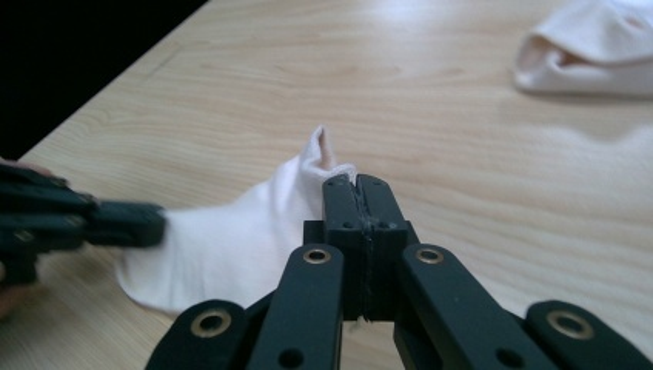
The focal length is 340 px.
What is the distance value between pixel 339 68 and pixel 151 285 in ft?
0.758

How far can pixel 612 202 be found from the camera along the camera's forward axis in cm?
15.7

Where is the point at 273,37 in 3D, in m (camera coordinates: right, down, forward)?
(-0.061, -0.176, 0.395)

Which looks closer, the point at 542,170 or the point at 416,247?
the point at 416,247

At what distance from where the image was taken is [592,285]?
0.456 feet

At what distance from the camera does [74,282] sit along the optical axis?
0.786 ft

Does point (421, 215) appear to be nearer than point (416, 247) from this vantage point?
No

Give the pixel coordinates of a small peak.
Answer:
[322,145]

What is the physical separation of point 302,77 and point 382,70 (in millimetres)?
78

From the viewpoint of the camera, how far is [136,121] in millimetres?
373

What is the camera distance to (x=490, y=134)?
20.5 centimetres

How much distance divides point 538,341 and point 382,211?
1.62 inches

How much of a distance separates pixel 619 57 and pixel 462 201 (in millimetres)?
113

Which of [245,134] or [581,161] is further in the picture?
[245,134]

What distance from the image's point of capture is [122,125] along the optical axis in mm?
377

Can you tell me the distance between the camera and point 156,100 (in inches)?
15.32

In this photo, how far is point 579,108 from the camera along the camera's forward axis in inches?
7.72

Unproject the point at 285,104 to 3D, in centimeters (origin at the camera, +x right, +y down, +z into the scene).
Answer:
(-3.5, -7.3, 29.8)
